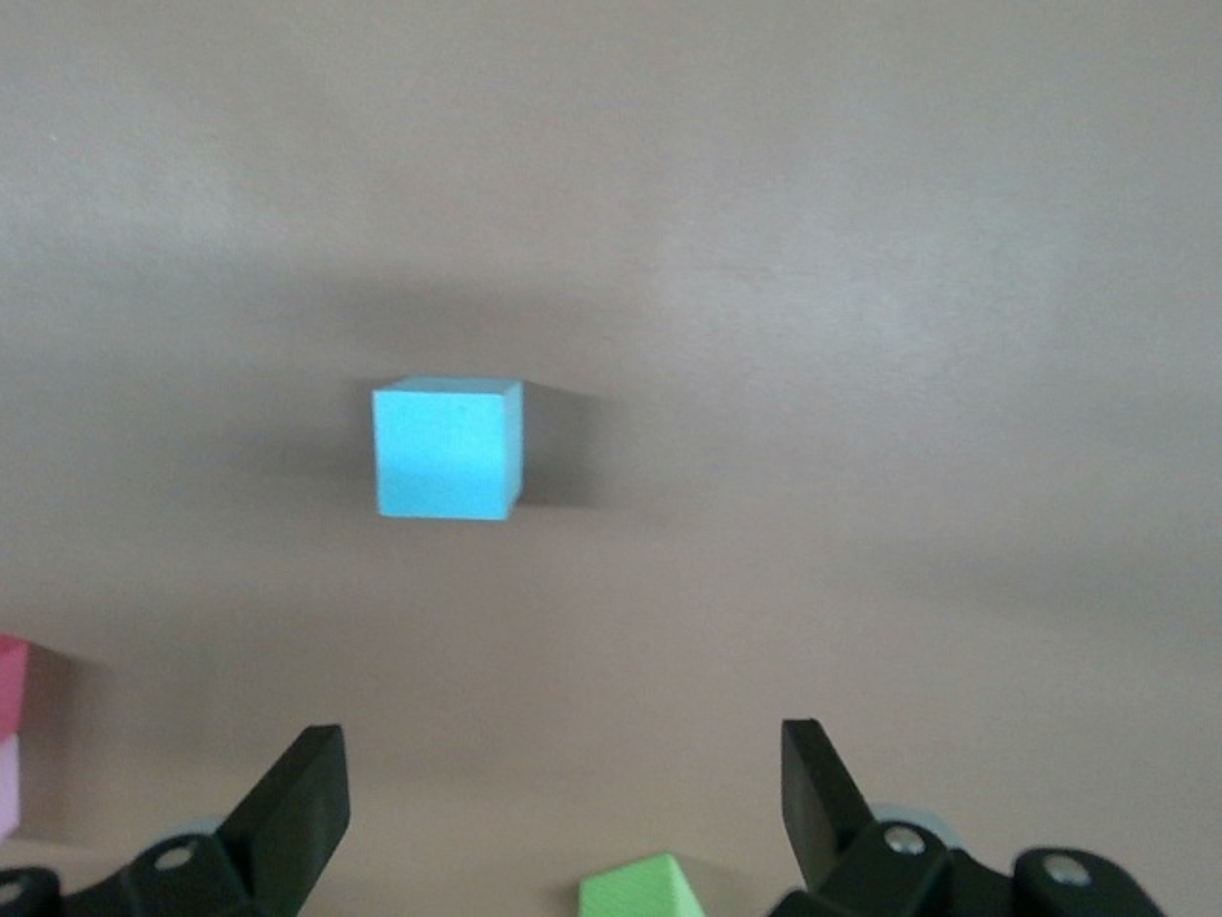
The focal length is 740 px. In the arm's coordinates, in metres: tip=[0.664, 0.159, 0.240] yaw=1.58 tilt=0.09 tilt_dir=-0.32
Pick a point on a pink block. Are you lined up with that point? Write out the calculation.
Pink block: at (14, 650)
Going straight down, the gripper lands at: (603, 483)
Gap right in the picture ≈ -0.335 m
Gap up in the picture ≈ -0.091 m
Picture right, in the arm's axes = (cos(yaw), sin(yaw)) = (cos(1.58), sin(1.58)) = (-0.009, 1.000)
Picture up, in the arm's axes = (-sin(yaw), cos(yaw)) = (-1.000, -0.009)
Move = gap right * picture right + gap up * picture up = -0.335 * (-0.009, 1.000) + (-0.091) * (-1.000, -0.009) = (0.094, -0.334) m
New position = tip + move = (0.664, 0.159) + (0.094, -0.334) = (0.758, -0.175) m
Distance to move = sqrt(0.094^2 + (-0.334)^2) = 0.347 m
Lined up (within 0.02 m)? 0.347 >= 0.02, so no
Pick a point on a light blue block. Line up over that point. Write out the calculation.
Light blue block: at (447, 430)
Going straight down, the gripper lands at: (603, 483)
Gap right in the picture ≈ -0.068 m
Gap up in the picture ≈ 0.040 m
Picture right, in the arm's axes = (cos(yaw), sin(yaw)) = (cos(1.58), sin(1.58)) = (-0.009, 1.000)
Picture up, in the arm's axes = (-sin(yaw), cos(yaw)) = (-1.000, -0.009)
Move = gap right * picture right + gap up * picture up = -0.068 * (-0.009, 1.000) + 0.040 * (-1.000, -0.009) = (-0.039, -0.068) m
New position = tip + move = (0.664, 0.159) + (-0.039, -0.068) = (0.625, 0.091) m
Distance to move = sqrt((-0.039)^2 + (-0.068)^2) = 0.078 m
Lined up to begin with (within 0.02 m)? 0.078 >= 0.02, so no
